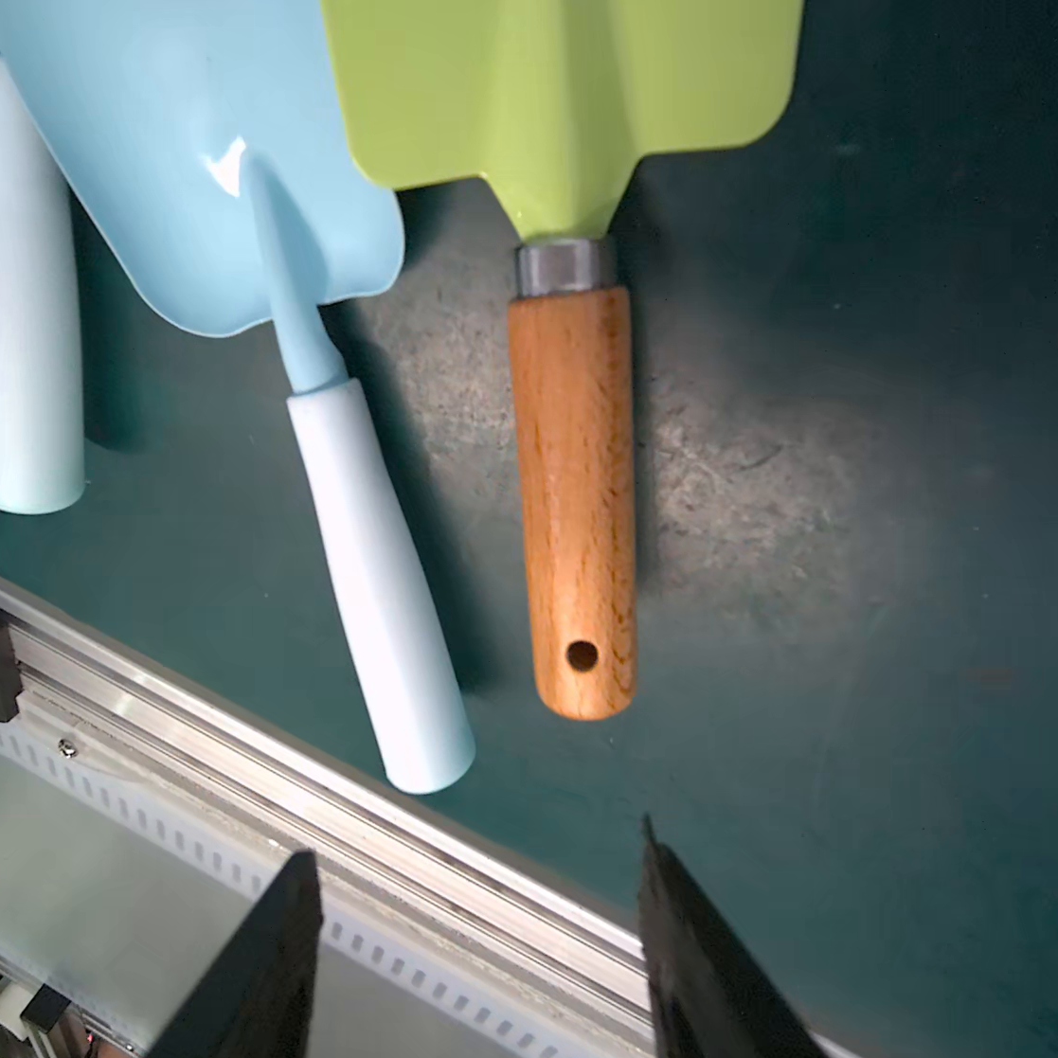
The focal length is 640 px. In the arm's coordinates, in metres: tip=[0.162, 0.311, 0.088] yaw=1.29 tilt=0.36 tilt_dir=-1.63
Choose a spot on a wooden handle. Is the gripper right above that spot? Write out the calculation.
Wooden handle: pixel (575, 492)
Spot straight below the gripper: (567, 689)
Gap right in the image ≈ -0.004 m
Gap up in the image ≈ 0.037 m
Image right, in the arm's axes = (cos(yaw), sin(yaw)) = (cos(1.29), sin(1.29)) = (0.277, 0.961)
Image up, in the arm's axes = (-sin(yaw), cos(yaw)) = (-0.961, 0.277)
Move = gap right * image right + gap up * image up = -0.004 * (0.277, 0.961) + 0.037 * (-0.961, 0.277) = (-0.037, 0.006) m
New position = tip + move = (0.162, 0.311) + (-0.037, 0.006) = (0.125, 0.317) m
Distance to move = sqrt((-0.037)^2 + 0.006^2) = 0.037 m
Lined up (within 0.02 m)? 0.037 >= 0.02, so no
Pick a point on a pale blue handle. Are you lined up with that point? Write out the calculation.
Pale blue handle: pixel (383, 591)
Spot straight below the gripper: (567, 689)
Gap right in the image ≈ -0.048 m
Gap up in the image ≈ 0.003 m
Image right, in the arm's axes = (cos(yaw), sin(yaw)) = (cos(1.29), sin(1.29)) = (0.277, 0.961)
Image up, in the arm's axes = (-sin(yaw), cos(yaw)) = (-0.961, 0.277)
Move = gap right * image right + gap up * image up = -0.048 * (0.277, 0.961) + 0.003 * (-0.961, 0.277) = (-0.016, -0.045) m
New position = tip + move = (0.162, 0.311) + (-0.016, -0.045) = (0.146, 0.266) m
Distance to move = sqrt((-0.016)^2 + (-0.045)^2) = 0.048 m
Lined up (within 0.02 m)? 0.048 >= 0.02, so no
